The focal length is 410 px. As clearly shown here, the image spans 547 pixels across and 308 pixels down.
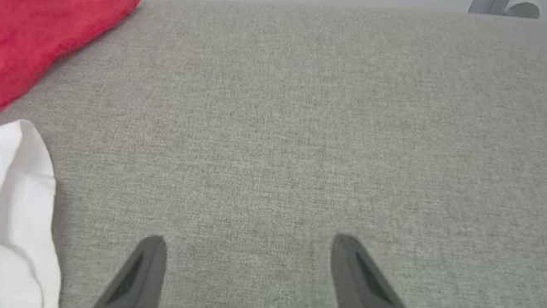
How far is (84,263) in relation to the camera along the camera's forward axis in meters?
0.165

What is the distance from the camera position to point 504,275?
176mm

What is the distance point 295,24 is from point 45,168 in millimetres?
186

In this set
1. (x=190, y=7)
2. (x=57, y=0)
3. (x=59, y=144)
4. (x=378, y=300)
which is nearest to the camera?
(x=378, y=300)

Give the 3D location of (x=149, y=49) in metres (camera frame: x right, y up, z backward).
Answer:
(-0.079, 0.067, -0.258)

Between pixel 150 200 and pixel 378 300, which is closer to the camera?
pixel 378 300

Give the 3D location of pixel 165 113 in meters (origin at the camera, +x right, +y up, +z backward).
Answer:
(-0.059, 0.022, -0.219)

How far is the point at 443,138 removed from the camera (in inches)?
8.75

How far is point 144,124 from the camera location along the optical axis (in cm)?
21.4

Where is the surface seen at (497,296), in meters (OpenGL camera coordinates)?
(0.091, -0.058, -0.170)

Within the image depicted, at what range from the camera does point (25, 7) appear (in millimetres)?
238

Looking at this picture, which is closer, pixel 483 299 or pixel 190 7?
pixel 483 299

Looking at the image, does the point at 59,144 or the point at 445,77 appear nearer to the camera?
the point at 59,144

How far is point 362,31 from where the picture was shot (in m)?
0.287

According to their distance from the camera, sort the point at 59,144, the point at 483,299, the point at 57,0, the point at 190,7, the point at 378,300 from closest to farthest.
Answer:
the point at 378,300
the point at 483,299
the point at 59,144
the point at 57,0
the point at 190,7

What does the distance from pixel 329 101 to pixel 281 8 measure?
0.105 meters

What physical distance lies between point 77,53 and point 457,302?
0.249m

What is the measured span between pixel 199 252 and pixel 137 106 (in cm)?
9.6

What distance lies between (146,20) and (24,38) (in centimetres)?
8.2

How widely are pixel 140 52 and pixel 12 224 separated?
0.442ft

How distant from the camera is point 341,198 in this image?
0.193m

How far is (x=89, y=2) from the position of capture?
0.265m

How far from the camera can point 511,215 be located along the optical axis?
19.6 cm
